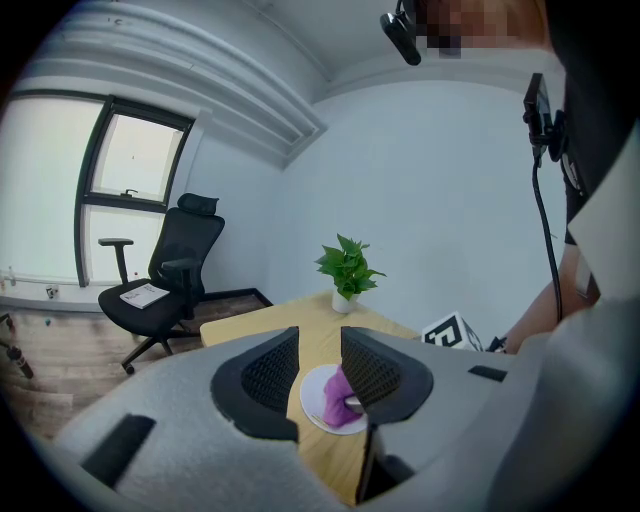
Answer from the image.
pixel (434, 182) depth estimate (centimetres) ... 75.2
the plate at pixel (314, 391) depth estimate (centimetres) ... 22.8
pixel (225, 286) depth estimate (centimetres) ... 150.6
